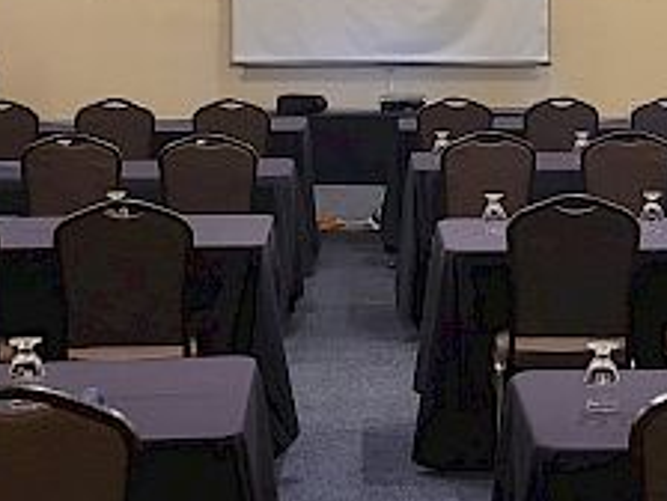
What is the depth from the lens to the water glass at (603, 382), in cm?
438.7
